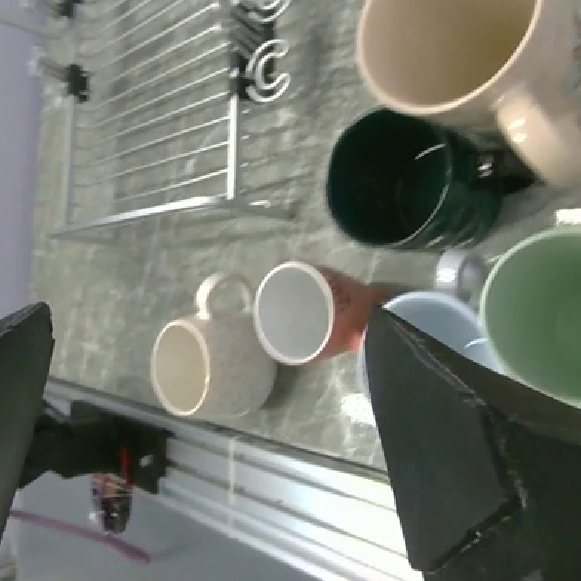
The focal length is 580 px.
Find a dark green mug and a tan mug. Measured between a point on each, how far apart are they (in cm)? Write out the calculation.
Dark green mug: at (411, 186), depth ~ 41.9 cm
Tan mug: at (473, 42), depth ~ 32.8 cm
Gap in the image plane ~ 7.3 cm
Depth gap = 41.9 - 32.8 = 9.1 cm
Straight-line distance = sqrt(gap in the image plane**2 + depth gap**2) = sqrt(7.3**2 + 9.1**2) = 11.7 cm
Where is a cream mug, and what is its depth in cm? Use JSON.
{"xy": [209, 374], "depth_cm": 45.2}
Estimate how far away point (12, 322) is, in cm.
12.6
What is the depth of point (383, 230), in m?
0.394
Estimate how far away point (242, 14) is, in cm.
49.3
